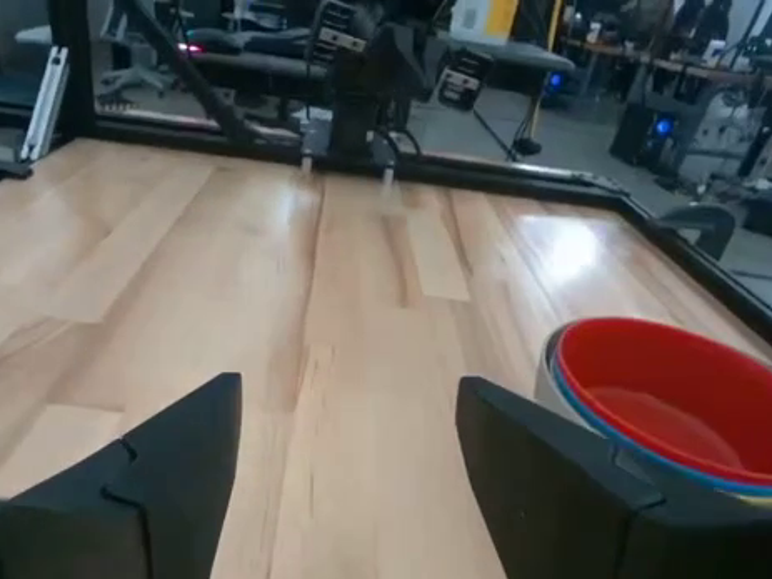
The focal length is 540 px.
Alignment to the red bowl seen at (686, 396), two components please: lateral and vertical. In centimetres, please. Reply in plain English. I'd say 20.5 cm right and 10.2 cm down.
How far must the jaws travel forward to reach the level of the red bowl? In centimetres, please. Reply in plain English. Close to 17.3 cm.
